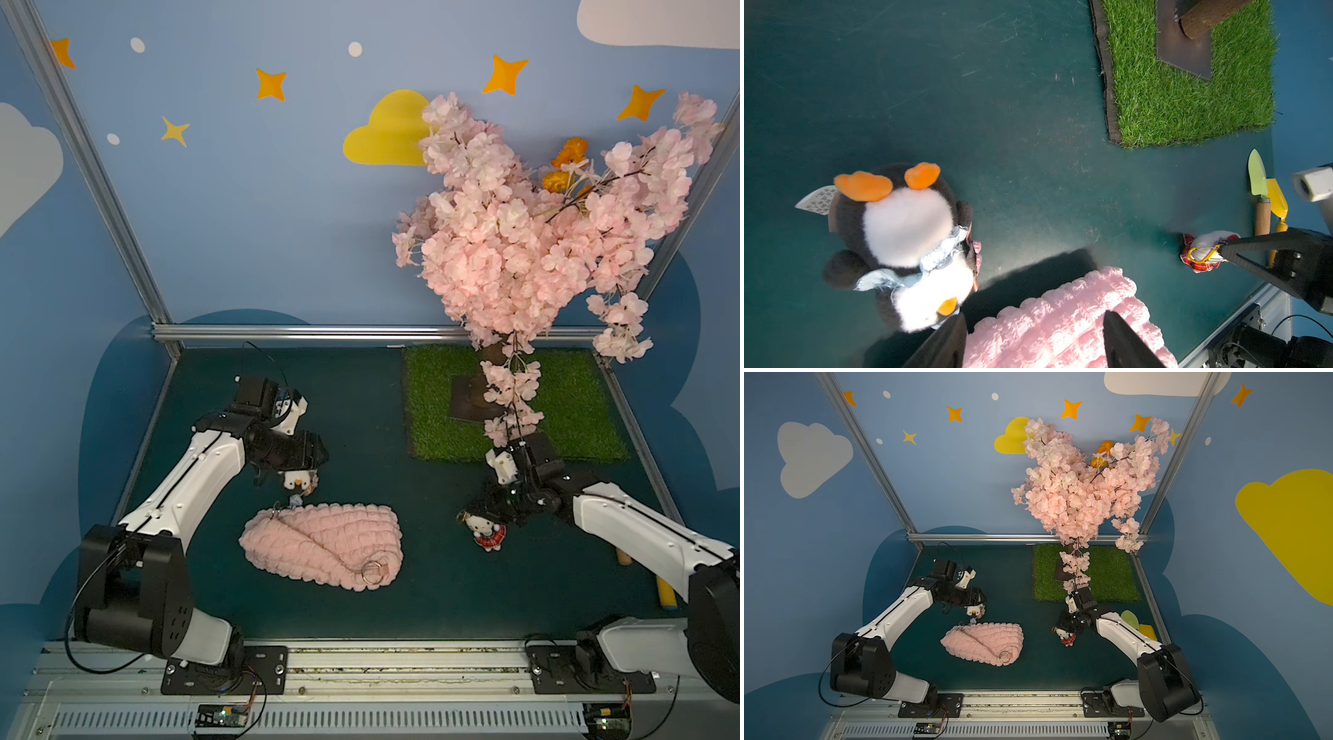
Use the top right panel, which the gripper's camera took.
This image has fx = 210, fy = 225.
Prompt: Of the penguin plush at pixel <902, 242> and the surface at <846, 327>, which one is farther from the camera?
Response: surface at <846, 327>

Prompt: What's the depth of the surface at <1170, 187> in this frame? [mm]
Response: 329

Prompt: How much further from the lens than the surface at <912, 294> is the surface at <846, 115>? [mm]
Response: 30

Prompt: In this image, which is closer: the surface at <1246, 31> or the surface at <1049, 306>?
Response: surface at <1049, 306>

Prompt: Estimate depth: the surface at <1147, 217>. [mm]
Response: 310

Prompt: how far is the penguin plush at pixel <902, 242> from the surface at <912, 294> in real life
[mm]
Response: 32

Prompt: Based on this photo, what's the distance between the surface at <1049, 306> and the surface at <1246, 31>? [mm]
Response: 555

